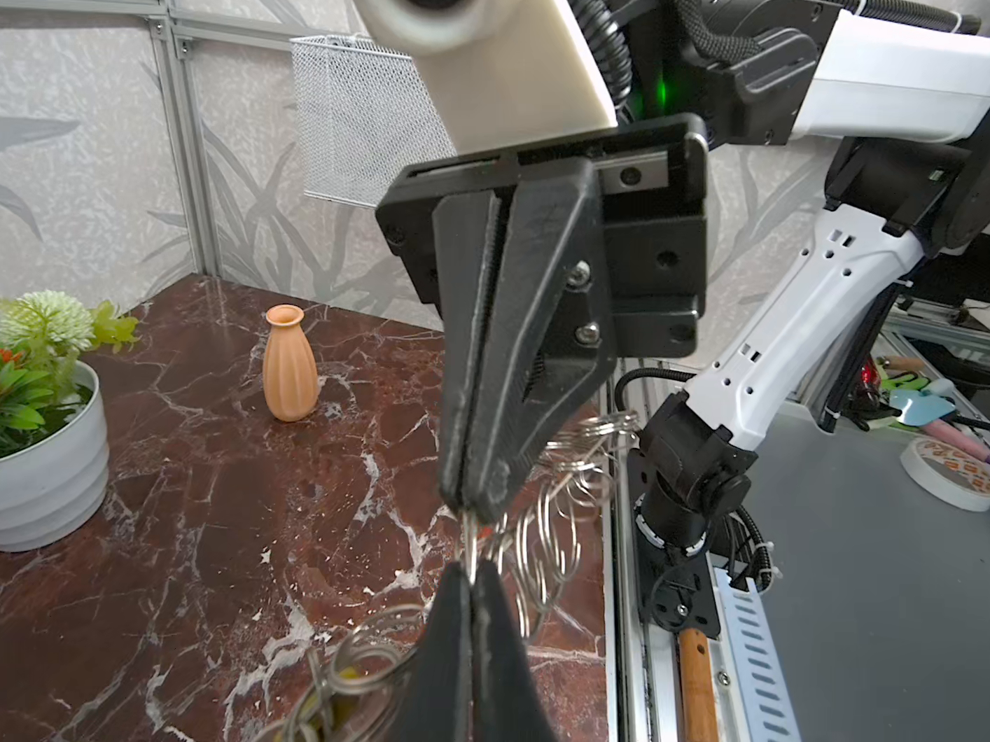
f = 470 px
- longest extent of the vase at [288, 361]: 5.2 inches.
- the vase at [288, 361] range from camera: 20.7 inches.
